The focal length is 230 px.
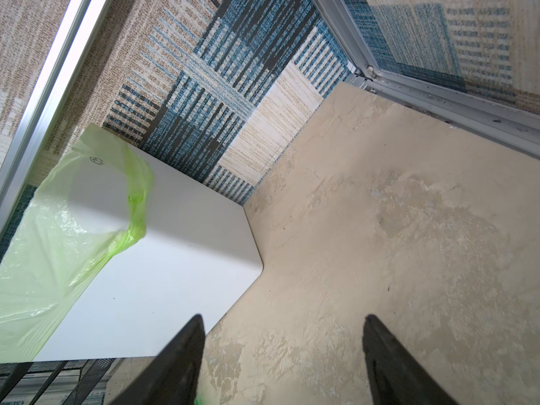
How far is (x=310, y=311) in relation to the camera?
326mm

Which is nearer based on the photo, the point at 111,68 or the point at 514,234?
the point at 514,234

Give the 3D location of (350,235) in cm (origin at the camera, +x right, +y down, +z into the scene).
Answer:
(11.7, 4.4, 32.4)

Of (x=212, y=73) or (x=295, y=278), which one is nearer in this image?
(x=295, y=278)

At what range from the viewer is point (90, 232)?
264 millimetres

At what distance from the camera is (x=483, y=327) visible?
0.193 m

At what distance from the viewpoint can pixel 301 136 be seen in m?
0.500

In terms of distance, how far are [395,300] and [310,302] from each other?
120 mm

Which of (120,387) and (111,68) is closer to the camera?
(111,68)

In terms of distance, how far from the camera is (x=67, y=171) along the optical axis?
0.855 ft

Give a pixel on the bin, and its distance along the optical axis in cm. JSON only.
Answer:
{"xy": [160, 273], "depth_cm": 34.1}

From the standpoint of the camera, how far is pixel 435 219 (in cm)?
25.0

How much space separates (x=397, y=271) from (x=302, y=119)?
0.368 m

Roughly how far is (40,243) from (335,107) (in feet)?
1.556

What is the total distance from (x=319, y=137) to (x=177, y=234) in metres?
0.309

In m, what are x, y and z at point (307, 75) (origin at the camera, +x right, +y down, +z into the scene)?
(0.078, -0.247, 0.465)

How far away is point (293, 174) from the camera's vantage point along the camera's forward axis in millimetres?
471

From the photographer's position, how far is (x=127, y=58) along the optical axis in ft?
1.240
